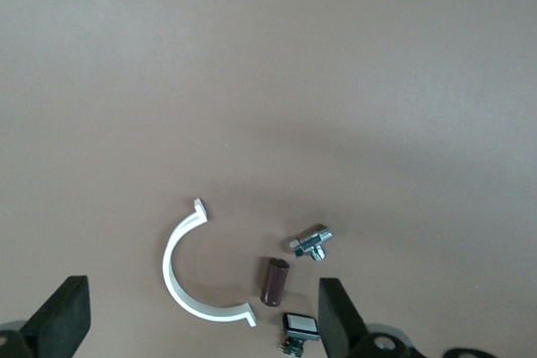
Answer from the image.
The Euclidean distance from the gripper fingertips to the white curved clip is 42.7 centimeters.
